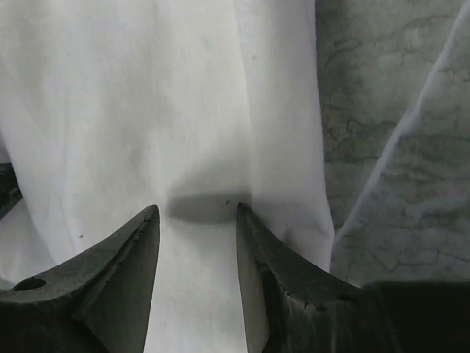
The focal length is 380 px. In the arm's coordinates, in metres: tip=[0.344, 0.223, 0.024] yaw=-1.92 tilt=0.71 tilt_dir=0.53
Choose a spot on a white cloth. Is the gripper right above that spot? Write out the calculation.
White cloth: at (137, 71)
Where the gripper would land: (203, 211)
Offset right in the image ~ -0.029 m
Offset up in the image ~ 0.052 m
Image right, in the arm's axes = (cos(yaw), sin(yaw)) = (cos(-1.92), sin(-1.92)) = (-0.342, -0.940)
Image up, in the arm's axes = (-sin(yaw), cos(yaw)) = (0.940, -0.342)
Move = offset right * image right + offset up * image up = -0.029 * (-0.342, -0.940) + 0.052 * (0.940, -0.342) = (0.059, 0.009) m
Target = tip + move = (0.344, 0.223) + (0.059, 0.009) = (0.403, 0.232) m
Distance to move = sqrt(0.059**2 + 0.009**2) = 0.060 m
Lined up (within 0.02 m)? 0.060 >= 0.02, so no
